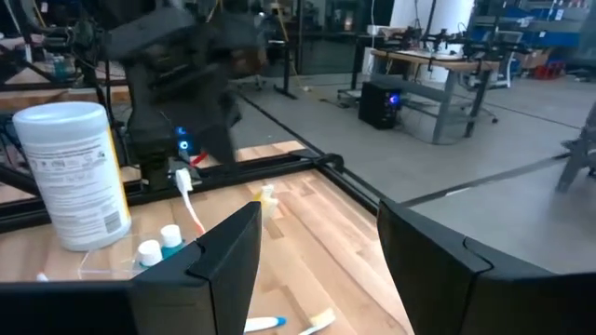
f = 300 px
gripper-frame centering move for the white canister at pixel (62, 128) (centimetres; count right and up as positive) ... (-31.9, -4.0)
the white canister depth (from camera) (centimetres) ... 39.4
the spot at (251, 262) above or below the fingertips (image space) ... below
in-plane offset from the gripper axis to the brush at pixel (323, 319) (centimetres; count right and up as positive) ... (2.4, -26.5)
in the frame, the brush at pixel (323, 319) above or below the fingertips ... below
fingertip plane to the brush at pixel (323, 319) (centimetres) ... 19.4
